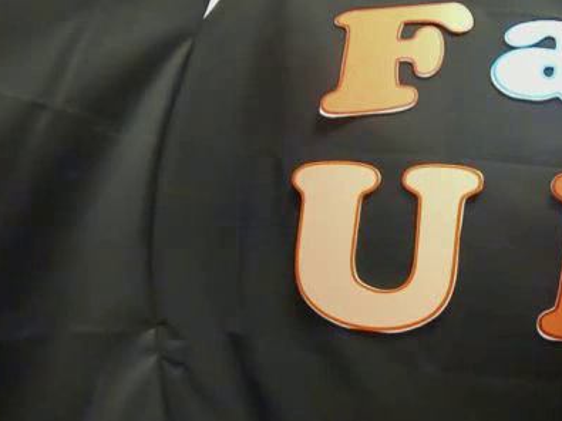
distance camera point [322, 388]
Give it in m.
~0.739 meters.
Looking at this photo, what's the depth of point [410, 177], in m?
~0.735 meters.
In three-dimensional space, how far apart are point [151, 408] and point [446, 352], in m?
~0.548 meters.
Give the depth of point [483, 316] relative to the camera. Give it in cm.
~63.2 centimeters.
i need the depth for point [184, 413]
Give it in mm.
~792 millimeters.
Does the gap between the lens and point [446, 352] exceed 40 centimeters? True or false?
True.
